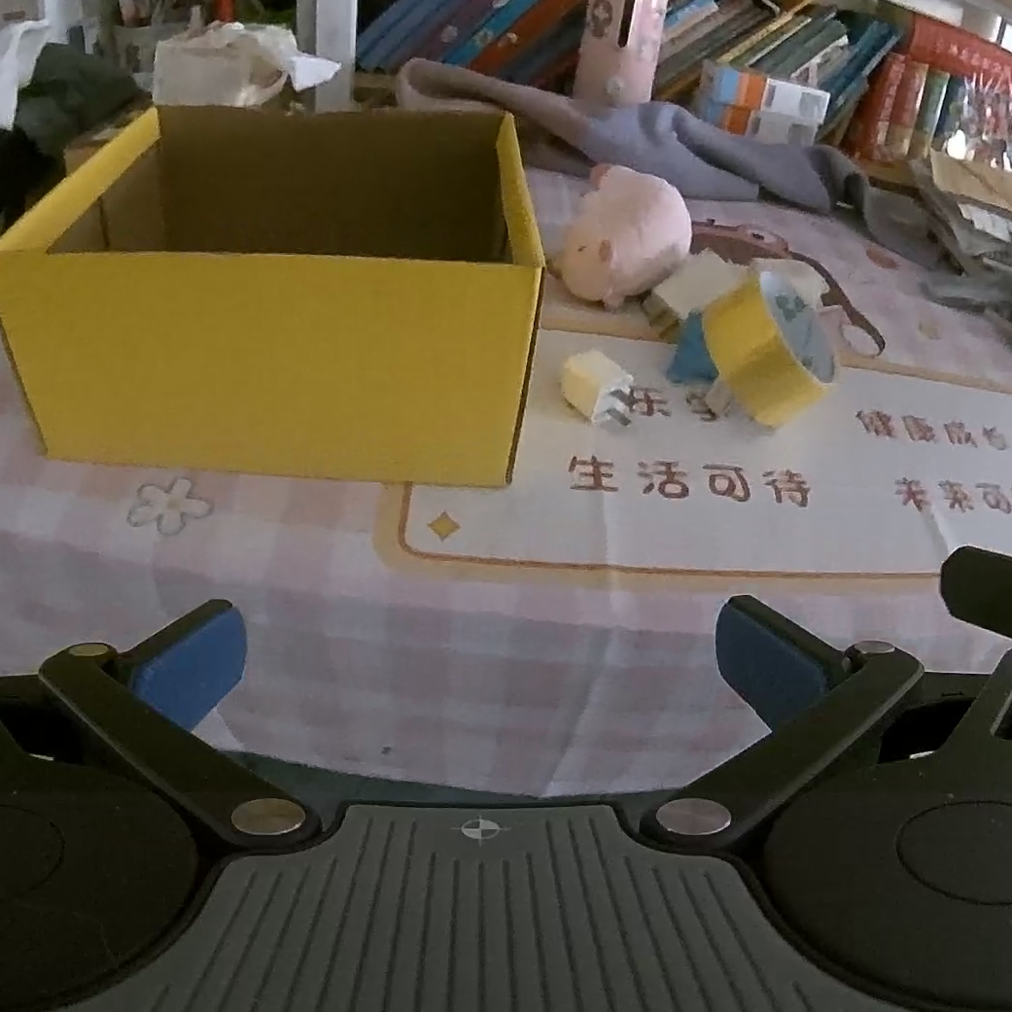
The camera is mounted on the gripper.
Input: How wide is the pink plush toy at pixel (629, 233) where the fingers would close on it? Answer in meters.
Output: 0.081
